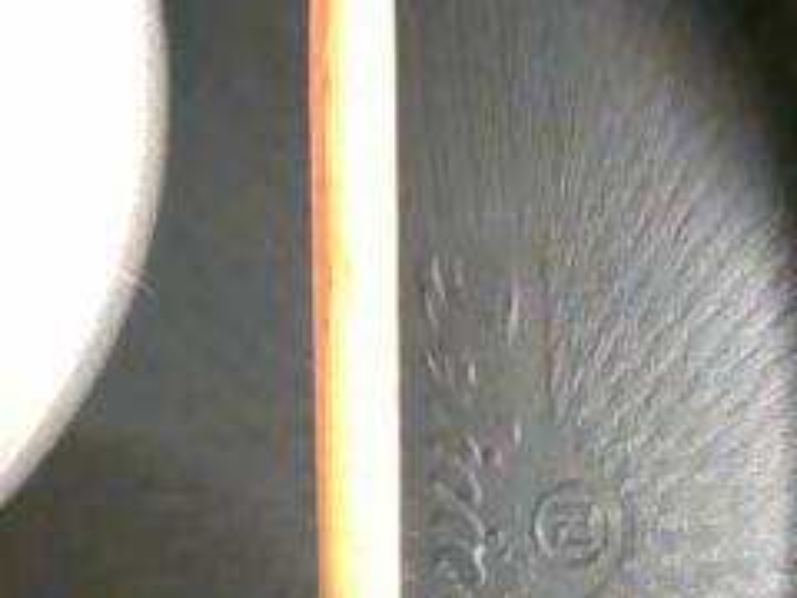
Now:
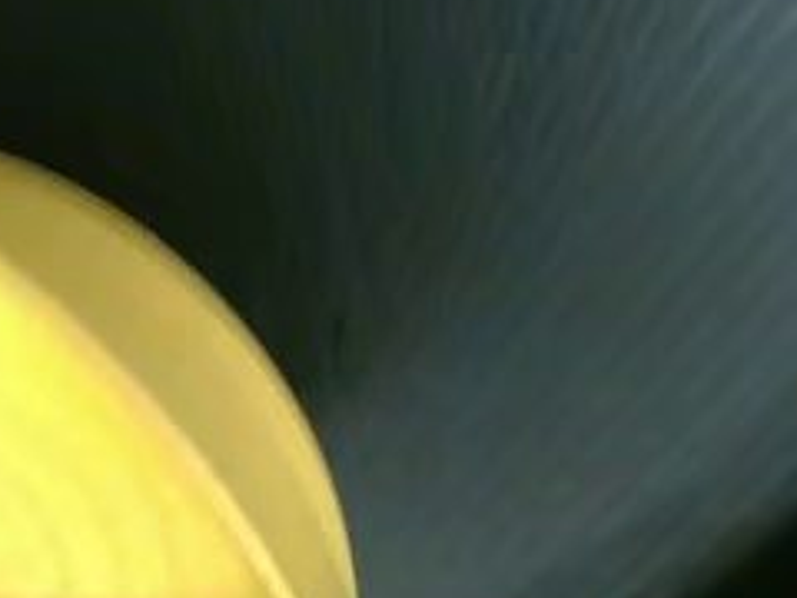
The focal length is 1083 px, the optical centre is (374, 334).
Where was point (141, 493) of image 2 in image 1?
out of view
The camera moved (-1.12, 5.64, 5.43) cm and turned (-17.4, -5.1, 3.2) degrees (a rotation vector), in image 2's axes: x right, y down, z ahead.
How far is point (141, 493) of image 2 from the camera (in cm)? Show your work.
In image 1: out of view, so can't triangulate
Depth by eye ~ 13.7 cm
